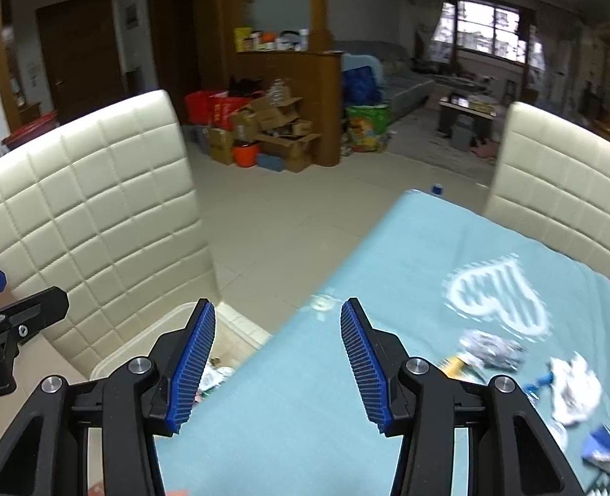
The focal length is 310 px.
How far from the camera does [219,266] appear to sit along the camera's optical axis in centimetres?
148.1

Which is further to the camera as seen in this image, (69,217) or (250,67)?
(250,67)

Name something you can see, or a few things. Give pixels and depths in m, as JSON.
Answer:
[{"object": "crumpled silvery wrapper", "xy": [490, 346], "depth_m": 0.265}]

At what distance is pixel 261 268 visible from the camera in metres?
1.48

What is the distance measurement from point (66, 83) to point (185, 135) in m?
1.77

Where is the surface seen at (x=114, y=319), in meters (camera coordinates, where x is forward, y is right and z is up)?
(0.501, -0.362, -0.144)

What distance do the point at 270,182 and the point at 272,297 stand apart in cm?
104.1

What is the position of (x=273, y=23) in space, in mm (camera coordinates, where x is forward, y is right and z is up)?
(1992, -215, 1792)

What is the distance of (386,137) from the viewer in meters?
2.62

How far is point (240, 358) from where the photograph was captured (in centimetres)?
57.1

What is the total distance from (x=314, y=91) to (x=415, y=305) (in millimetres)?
2000

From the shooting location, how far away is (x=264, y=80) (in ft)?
6.96

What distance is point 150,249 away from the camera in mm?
513

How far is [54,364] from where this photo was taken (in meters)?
0.94

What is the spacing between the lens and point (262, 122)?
82.74 inches

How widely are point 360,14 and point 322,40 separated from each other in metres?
2.52

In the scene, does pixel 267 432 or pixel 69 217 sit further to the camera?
pixel 69 217

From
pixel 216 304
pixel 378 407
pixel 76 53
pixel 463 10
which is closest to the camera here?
pixel 378 407
